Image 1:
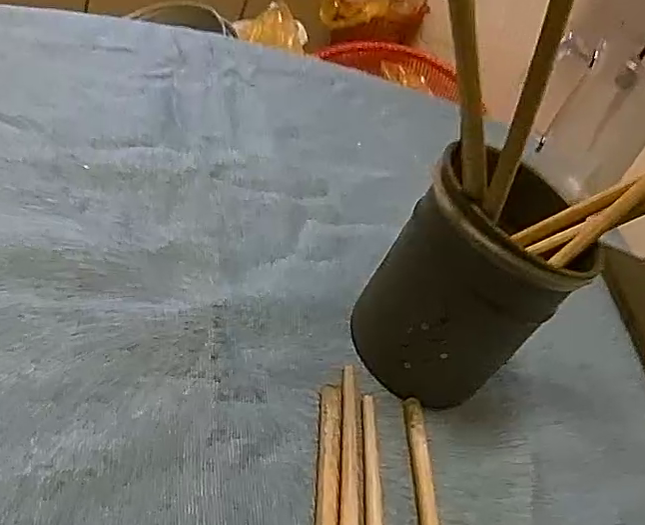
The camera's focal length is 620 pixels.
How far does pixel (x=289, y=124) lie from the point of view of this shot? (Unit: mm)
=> 424 millimeters
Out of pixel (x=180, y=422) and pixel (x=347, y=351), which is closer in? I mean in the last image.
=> pixel (x=180, y=422)
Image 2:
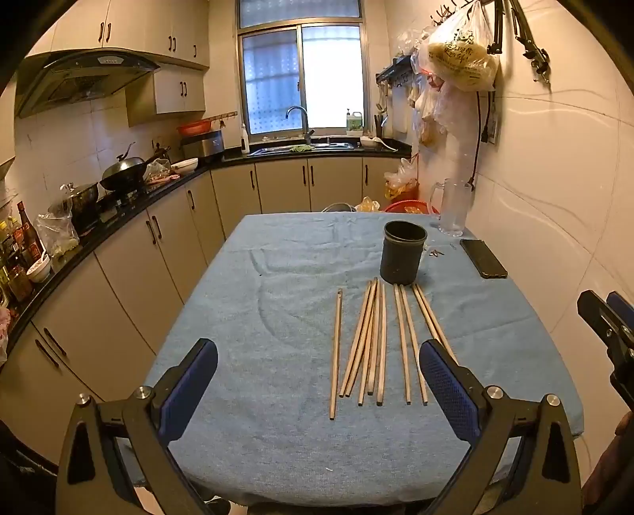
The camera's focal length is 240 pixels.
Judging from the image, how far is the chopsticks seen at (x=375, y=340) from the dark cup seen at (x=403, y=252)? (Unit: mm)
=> 163 millimeters
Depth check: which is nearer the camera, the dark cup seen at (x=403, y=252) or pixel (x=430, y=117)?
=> the dark cup seen at (x=403, y=252)
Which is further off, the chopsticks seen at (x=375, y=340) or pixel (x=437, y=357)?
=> the chopsticks seen at (x=375, y=340)
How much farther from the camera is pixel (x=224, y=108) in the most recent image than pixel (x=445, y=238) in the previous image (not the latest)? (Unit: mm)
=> 1478 millimeters
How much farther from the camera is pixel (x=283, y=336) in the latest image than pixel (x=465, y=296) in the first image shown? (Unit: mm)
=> 118 millimeters
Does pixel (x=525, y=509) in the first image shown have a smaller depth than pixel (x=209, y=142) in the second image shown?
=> yes
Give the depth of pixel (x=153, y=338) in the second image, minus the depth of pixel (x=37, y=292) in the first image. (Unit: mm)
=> 754 millimeters
